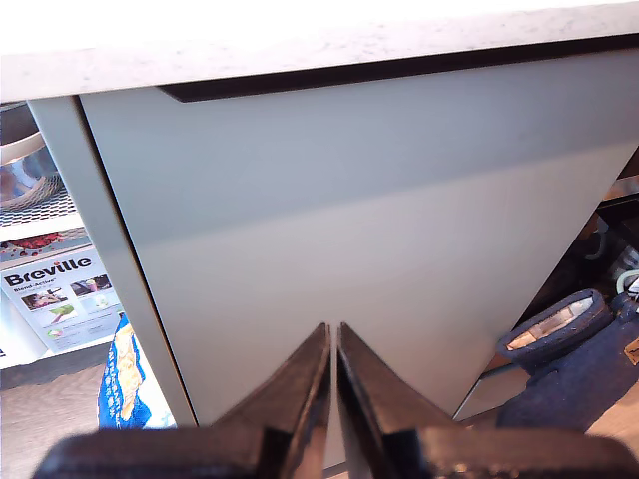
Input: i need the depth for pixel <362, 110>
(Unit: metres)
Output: 0.248m
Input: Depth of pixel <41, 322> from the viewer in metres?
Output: 0.800m
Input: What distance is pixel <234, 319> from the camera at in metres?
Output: 0.363m
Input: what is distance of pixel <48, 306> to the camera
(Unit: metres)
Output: 0.781m
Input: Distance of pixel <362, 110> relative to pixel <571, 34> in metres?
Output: 0.119m
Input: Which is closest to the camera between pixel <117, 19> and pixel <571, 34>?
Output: pixel <117, 19>
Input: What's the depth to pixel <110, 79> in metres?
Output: 0.180m
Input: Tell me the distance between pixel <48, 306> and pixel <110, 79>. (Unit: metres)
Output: 0.739m
